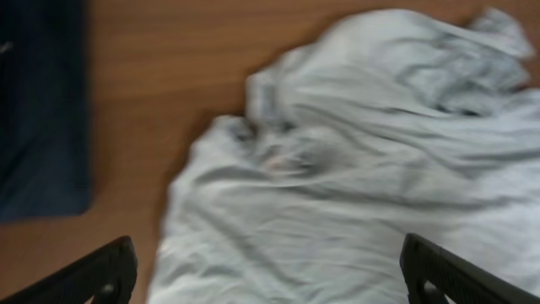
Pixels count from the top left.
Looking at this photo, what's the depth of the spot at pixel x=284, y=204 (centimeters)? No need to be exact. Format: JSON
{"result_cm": 30}
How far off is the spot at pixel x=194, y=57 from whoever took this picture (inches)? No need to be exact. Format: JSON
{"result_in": 12}
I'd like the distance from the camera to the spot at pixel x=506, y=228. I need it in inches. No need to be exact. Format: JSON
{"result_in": 13}
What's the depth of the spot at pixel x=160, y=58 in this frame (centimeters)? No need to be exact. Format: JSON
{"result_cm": 29}
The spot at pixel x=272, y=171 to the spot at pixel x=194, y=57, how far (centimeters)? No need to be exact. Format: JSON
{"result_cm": 15}
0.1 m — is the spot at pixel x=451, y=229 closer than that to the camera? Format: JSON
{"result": false}
